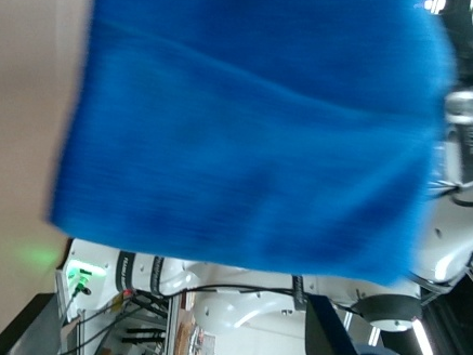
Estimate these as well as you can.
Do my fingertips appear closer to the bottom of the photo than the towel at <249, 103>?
yes

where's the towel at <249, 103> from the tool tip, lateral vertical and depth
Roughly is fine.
26 millimetres to the right, then 84 millimetres up, then 1 millimetre forward

